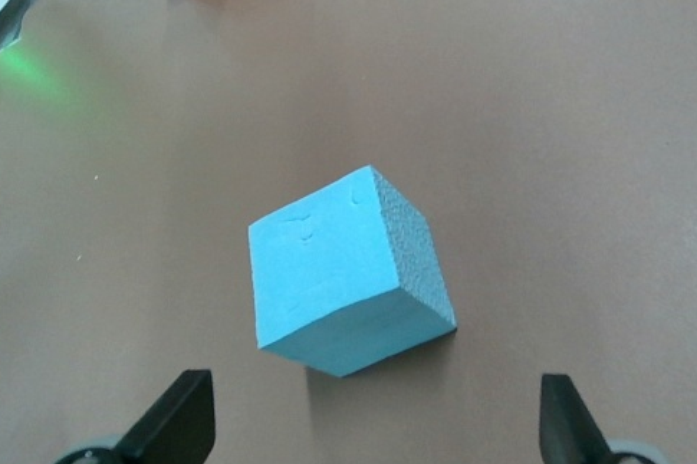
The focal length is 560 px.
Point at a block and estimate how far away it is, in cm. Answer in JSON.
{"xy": [351, 272], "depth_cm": 21.0}
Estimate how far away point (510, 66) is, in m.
0.300
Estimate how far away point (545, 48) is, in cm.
29.7
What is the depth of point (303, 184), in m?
0.323
